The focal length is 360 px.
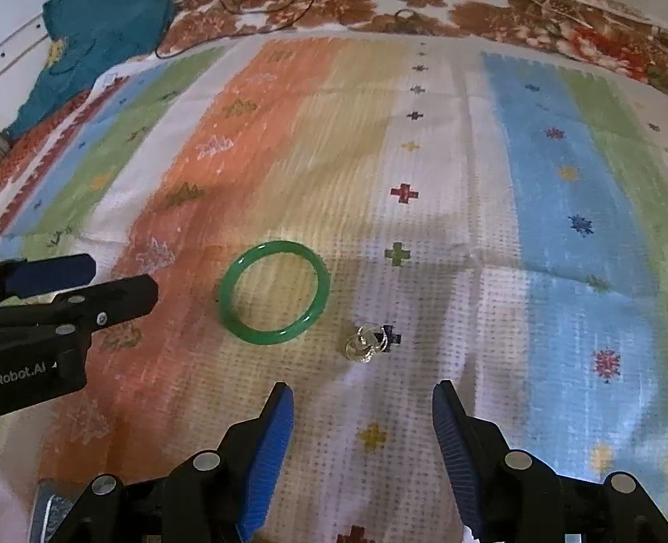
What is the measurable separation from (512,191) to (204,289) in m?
0.241

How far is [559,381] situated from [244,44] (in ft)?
1.993

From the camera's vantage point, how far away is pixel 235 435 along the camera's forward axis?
88mm

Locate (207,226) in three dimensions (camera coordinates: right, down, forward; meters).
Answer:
(-0.101, -0.037, 0.276)

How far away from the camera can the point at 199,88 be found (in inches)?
16.57

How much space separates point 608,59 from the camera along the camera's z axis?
1.359 feet

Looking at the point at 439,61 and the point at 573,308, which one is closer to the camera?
the point at 573,308

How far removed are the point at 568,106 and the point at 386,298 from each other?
0.344 m

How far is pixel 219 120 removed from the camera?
14.29 inches

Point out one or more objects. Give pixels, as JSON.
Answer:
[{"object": "green bangle", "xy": [274, 292]}]

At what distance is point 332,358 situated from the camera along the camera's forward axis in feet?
0.662

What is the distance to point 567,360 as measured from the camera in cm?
17.8

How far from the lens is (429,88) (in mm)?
356

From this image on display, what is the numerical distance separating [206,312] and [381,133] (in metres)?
0.213

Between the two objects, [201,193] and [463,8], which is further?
[463,8]

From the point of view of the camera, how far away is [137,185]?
32.3 cm

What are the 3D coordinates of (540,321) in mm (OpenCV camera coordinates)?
(125, 28, 193)

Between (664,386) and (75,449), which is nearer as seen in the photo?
(664,386)
